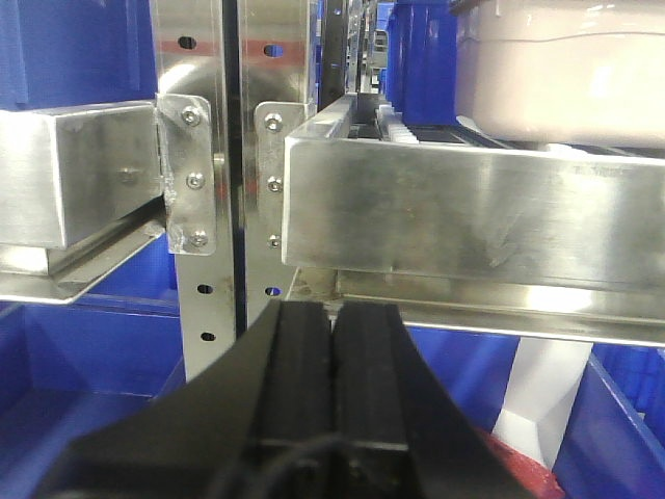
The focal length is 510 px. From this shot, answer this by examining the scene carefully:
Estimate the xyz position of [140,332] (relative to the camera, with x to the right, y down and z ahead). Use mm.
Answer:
(-332, 195, 951)

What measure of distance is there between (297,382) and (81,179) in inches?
9.93

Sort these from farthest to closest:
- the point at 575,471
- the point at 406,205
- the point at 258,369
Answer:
the point at 575,471 → the point at 406,205 → the point at 258,369

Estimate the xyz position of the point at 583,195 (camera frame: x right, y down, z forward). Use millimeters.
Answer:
(128, -15, 253)

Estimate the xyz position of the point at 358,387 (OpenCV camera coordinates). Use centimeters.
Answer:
(0.6, 2.5, 8.0)

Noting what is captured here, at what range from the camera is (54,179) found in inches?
10.59

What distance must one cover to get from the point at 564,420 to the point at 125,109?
864 mm

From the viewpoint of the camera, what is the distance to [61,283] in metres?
0.304

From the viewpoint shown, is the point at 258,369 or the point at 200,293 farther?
the point at 200,293

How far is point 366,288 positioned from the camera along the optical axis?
29.6 centimetres

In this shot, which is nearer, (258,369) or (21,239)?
(258,369)

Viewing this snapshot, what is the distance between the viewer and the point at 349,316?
0.341ft

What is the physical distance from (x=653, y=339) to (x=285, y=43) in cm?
28.7

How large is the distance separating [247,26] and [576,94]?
320 millimetres

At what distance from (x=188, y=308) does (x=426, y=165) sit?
0.921 ft

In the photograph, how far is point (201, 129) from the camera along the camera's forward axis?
14.79 inches

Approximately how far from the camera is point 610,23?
46.0 cm

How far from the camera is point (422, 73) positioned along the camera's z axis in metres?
0.713

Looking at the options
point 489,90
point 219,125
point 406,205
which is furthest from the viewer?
point 489,90

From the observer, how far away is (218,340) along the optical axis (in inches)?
18.31

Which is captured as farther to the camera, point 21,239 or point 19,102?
point 19,102

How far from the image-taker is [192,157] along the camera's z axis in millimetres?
387

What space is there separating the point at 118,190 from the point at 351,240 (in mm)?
168
